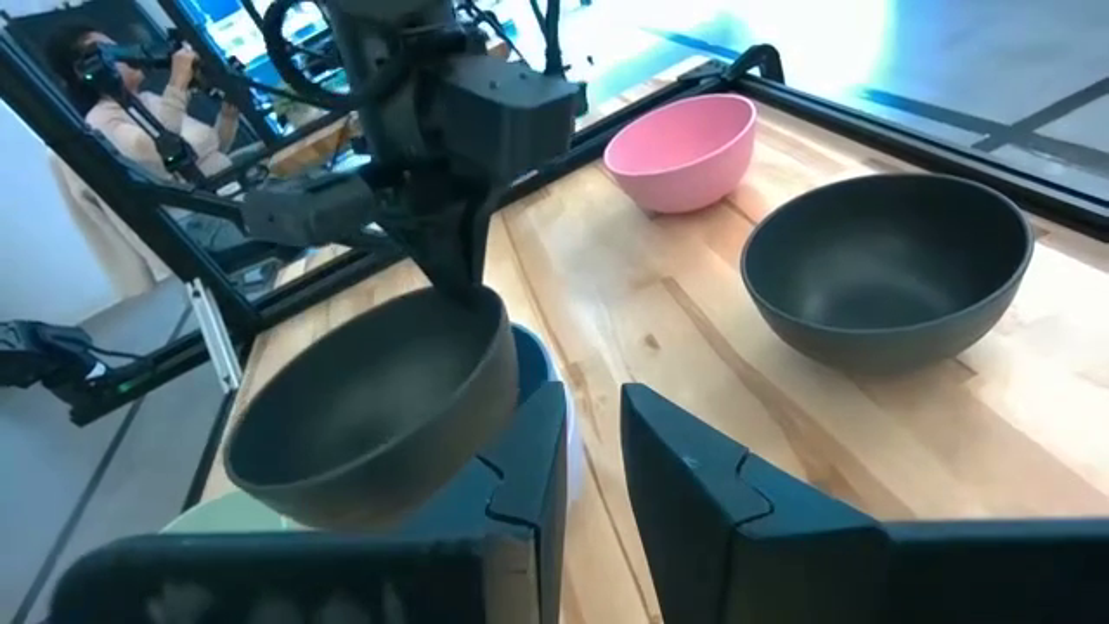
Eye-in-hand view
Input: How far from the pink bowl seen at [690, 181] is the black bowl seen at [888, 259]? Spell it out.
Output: Nineteen centimetres.
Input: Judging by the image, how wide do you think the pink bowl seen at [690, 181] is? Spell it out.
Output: Thirteen centimetres.
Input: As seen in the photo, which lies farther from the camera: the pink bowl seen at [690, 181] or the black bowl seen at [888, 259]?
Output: The pink bowl.
